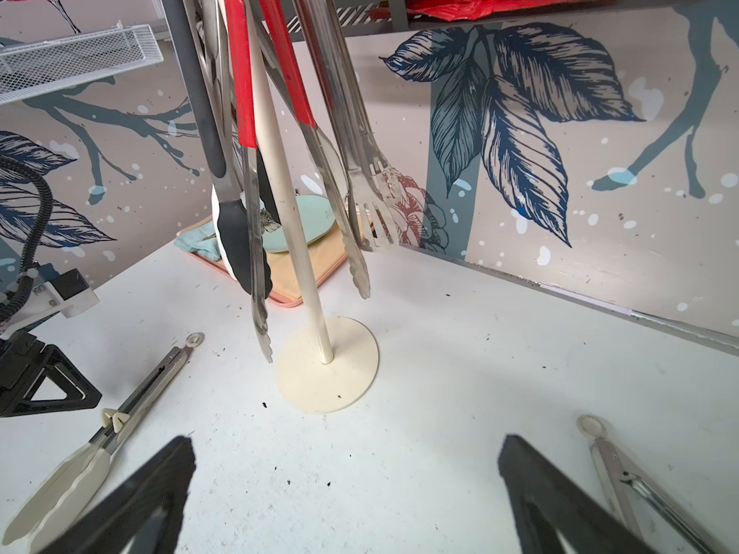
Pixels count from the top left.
Has point <479, 101> got more than 20 centimetres of space between it and the camera? -> Yes.
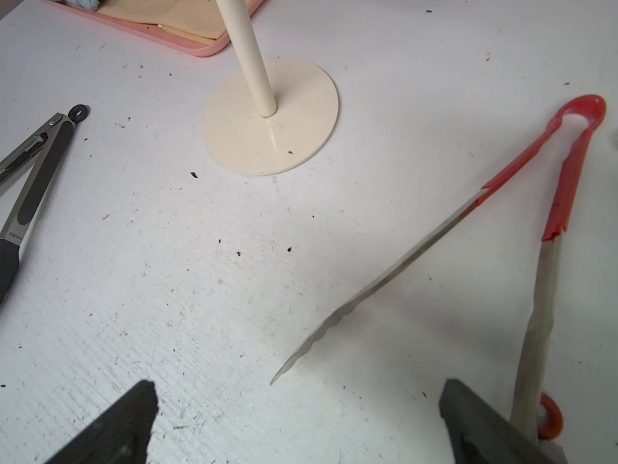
Has point <452, 212> got more than 30 centimetres of space between it and the camera? -> No.
